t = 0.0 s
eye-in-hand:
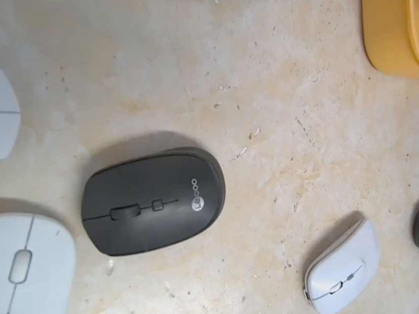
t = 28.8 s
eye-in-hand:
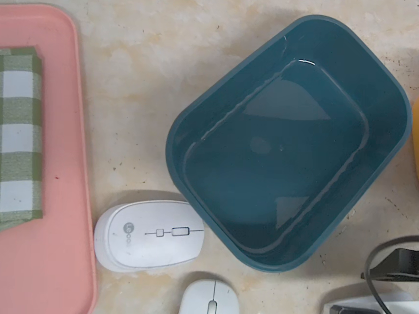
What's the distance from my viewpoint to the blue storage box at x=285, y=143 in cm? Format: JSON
{"answer_cm": 36.2}

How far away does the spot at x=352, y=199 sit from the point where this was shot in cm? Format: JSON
{"answer_cm": 29.0}

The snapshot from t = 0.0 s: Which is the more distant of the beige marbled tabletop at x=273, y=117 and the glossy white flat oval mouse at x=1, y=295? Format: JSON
{"answer": "beige marbled tabletop"}

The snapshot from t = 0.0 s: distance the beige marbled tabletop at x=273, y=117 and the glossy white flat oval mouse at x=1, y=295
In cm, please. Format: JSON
{"answer_cm": 21.8}

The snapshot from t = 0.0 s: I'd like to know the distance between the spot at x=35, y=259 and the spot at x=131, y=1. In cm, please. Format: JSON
{"answer_cm": 16.0}

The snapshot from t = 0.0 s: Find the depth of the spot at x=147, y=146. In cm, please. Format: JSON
{"answer_cm": 23.4}

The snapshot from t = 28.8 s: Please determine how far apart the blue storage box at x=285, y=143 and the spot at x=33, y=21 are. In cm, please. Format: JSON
{"answer_cm": 29.5}

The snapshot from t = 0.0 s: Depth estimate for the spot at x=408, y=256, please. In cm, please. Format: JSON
{"answer_cm": 39.6}

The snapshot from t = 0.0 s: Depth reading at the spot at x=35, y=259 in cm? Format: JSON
{"answer_cm": 18.7}

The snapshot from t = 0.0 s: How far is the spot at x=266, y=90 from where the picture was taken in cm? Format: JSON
{"answer_cm": 28.1}

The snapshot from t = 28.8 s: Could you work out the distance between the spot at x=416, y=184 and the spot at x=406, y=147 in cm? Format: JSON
{"answer_cm": 4.3}

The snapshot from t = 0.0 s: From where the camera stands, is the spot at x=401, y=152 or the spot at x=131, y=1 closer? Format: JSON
{"answer": "spot at x=131, y=1"}

